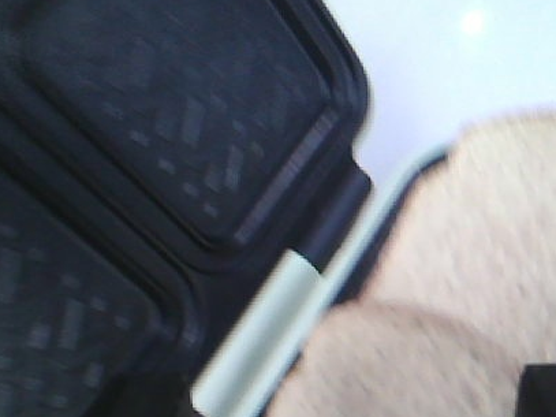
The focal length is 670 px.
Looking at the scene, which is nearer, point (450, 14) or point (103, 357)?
point (103, 357)

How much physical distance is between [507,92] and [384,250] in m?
0.179

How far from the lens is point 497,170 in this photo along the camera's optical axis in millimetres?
269

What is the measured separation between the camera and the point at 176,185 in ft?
0.861

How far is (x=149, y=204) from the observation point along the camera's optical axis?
25.6 cm

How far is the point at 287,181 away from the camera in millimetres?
290

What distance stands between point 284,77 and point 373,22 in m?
0.262

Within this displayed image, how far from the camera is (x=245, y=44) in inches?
10.86

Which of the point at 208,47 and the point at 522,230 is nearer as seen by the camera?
the point at 522,230

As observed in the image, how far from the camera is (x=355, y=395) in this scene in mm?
216

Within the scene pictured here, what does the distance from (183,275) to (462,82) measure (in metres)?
0.249

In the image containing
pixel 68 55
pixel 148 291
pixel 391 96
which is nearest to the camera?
pixel 68 55

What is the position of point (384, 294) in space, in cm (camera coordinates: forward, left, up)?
(25.9, -4.1, -3.4)

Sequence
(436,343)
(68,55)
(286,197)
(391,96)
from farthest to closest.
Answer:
(391,96), (286,197), (68,55), (436,343)

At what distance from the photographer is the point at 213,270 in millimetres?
273

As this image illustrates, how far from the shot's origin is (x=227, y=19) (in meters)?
0.269

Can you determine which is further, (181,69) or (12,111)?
(181,69)

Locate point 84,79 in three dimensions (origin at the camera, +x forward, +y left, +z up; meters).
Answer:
(0.238, 0.065, 0.043)

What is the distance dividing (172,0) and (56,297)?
0.114 metres

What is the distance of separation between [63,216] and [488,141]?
0.559 ft

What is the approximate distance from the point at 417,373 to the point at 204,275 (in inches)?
3.94

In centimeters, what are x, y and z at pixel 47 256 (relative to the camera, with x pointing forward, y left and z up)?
(23.6, 7.7, -1.6)

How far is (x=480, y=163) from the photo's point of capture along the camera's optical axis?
10.85 inches
